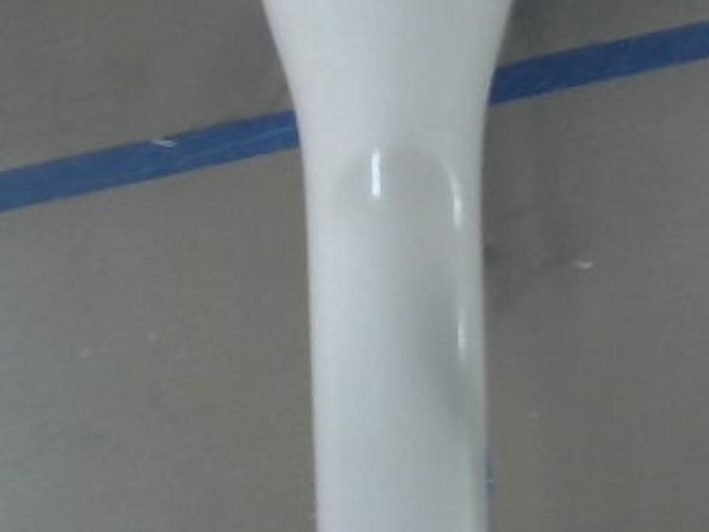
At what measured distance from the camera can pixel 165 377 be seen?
27.3 centimetres

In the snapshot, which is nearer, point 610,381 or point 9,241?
point 9,241

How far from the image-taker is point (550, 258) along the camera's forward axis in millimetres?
289

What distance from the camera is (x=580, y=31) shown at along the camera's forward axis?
0.897 ft

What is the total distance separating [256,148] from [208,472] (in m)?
0.09

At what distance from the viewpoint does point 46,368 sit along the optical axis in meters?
0.27

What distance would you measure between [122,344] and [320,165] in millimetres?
160

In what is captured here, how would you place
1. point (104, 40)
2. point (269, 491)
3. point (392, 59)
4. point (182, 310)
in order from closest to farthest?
point (392, 59) < point (104, 40) < point (182, 310) < point (269, 491)

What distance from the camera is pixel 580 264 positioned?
0.957 feet

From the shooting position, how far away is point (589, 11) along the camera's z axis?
0.895ft

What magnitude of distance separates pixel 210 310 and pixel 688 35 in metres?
0.15

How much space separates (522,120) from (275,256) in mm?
76

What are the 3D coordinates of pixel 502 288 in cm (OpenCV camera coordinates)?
(4.2, 0.7, 28.8)

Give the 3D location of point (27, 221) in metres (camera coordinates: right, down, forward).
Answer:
(-0.083, -0.011, 0.254)

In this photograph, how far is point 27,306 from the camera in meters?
0.26

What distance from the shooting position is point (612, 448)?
31.1cm

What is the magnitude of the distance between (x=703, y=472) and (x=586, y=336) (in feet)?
0.22

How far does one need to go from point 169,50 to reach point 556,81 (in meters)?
0.10

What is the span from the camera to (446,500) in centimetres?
12.0

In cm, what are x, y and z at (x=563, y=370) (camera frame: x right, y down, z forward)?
(6.2, 3.1, 30.0)

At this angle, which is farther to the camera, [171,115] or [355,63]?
[171,115]

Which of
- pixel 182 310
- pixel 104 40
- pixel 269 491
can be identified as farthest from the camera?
pixel 269 491

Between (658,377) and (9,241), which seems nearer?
(9,241)
